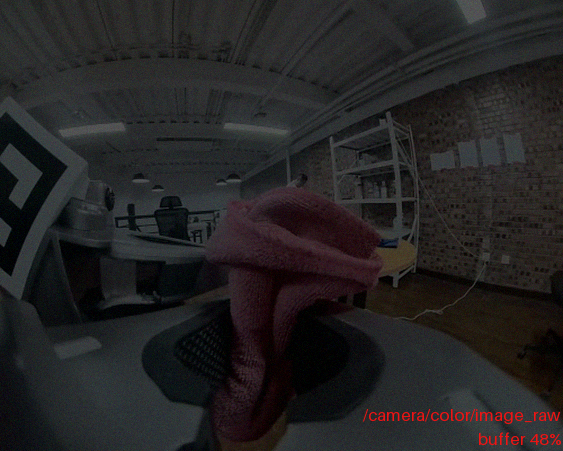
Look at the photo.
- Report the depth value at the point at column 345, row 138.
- 2.88 metres
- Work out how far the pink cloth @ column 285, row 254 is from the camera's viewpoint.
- 0.07 metres
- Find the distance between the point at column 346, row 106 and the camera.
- 2.37 metres
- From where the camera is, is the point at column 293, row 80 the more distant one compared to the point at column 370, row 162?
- no
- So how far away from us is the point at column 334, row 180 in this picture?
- 2.43 metres
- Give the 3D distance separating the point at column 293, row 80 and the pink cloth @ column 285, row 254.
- 3.01 metres
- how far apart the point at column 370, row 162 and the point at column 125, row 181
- 6.50 metres
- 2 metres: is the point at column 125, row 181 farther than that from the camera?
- yes
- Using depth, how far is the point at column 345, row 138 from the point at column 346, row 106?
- 0.61 metres
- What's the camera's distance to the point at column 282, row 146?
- 4.47 metres
